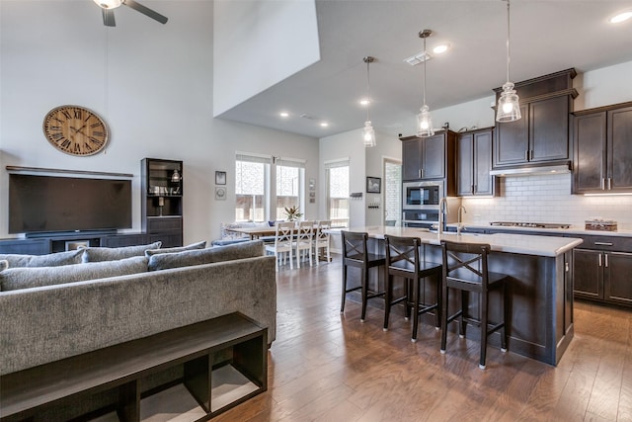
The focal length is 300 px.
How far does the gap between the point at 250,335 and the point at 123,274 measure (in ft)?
2.92

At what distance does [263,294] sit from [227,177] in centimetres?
446

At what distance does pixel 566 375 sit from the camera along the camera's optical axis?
7.11 feet

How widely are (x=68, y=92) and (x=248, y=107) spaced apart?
274 cm

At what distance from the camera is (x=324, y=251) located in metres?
7.26

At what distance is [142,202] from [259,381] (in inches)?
175

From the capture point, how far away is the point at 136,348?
1694 millimetres

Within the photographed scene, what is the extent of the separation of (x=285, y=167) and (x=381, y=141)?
236cm

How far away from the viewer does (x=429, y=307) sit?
2.83 meters

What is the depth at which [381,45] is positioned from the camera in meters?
3.33

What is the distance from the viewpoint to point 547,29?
118 inches

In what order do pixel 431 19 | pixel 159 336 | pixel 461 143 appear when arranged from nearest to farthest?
pixel 159 336 < pixel 431 19 < pixel 461 143

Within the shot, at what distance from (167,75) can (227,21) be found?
1.52 metres

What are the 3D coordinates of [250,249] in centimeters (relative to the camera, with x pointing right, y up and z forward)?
(-54, -32, 249)

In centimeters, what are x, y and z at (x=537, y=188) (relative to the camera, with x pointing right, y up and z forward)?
(325, 33, 447)

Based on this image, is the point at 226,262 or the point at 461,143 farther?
the point at 461,143

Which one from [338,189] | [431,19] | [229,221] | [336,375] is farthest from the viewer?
[338,189]

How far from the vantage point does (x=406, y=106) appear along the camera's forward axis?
5.29 m

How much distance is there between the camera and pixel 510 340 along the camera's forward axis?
2.53 m

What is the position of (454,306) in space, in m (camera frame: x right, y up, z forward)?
(1.33, -0.92, 2.93)

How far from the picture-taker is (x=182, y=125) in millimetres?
5863

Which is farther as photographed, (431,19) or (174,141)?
(174,141)

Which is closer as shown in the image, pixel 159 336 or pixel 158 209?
pixel 159 336
